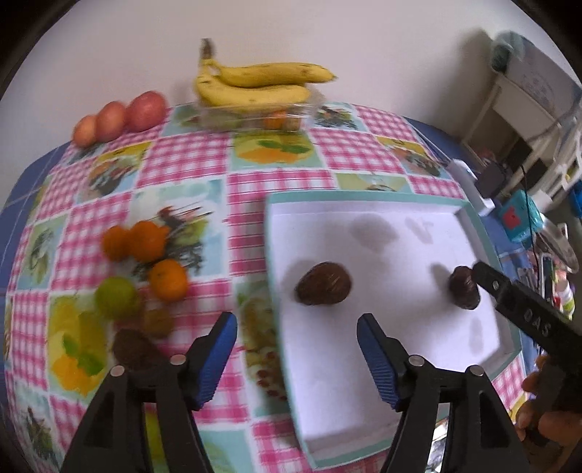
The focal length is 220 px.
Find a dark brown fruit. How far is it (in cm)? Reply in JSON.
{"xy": [326, 283], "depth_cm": 16.6}
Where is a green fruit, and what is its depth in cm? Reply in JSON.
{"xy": [118, 301], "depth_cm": 13.3}
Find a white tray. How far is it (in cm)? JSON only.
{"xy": [399, 245], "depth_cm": 22.5}
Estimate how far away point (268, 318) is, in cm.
17.7
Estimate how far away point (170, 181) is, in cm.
22.4
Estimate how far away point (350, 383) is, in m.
0.156
